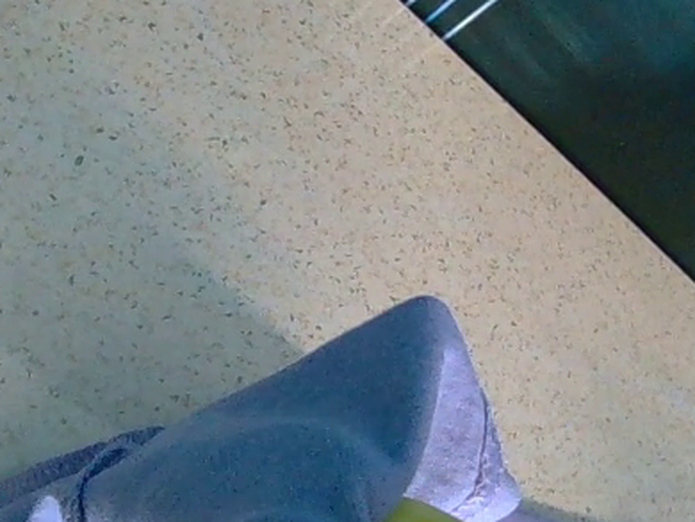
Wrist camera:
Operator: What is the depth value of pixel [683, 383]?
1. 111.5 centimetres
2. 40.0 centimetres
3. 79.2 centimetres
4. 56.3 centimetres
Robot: 4. 56.3 centimetres
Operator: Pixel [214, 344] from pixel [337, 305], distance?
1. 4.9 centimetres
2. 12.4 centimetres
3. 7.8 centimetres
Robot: 3. 7.8 centimetres
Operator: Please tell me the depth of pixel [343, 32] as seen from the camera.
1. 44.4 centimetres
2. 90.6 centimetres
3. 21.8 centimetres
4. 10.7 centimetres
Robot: 1. 44.4 centimetres
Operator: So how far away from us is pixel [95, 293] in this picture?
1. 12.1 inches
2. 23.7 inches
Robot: 1. 12.1 inches
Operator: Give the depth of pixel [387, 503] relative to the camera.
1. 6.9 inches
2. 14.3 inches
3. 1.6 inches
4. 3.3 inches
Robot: 4. 3.3 inches
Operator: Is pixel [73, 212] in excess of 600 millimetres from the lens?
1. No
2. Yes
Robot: 1. No
